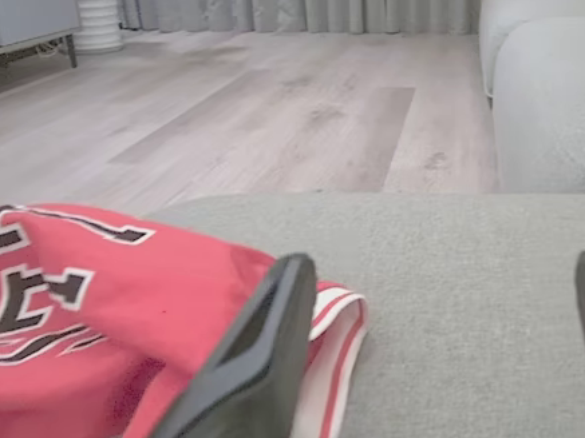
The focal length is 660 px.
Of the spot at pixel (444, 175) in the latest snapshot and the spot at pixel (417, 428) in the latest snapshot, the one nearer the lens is the spot at pixel (417, 428) in the latest snapshot.
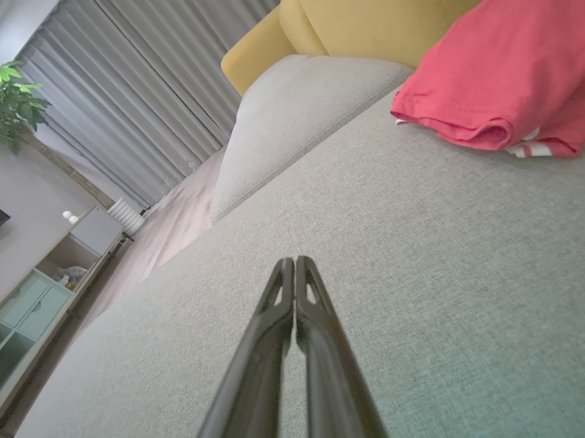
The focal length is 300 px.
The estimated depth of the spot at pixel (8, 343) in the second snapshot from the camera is 173.5 cm.
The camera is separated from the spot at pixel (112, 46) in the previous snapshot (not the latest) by 331.9 cm.
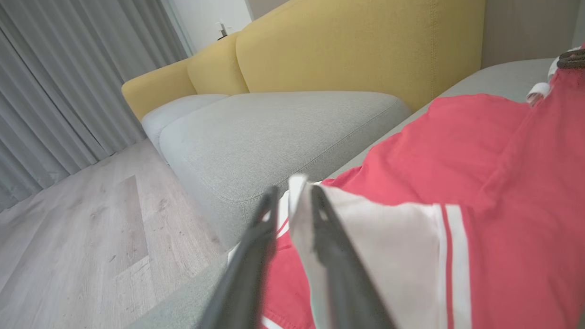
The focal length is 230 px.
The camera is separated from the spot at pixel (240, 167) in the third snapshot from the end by 168.7 cm.
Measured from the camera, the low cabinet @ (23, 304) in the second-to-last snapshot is 182.5 cm away.
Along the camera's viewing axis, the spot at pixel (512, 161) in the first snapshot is 97.7 cm out.
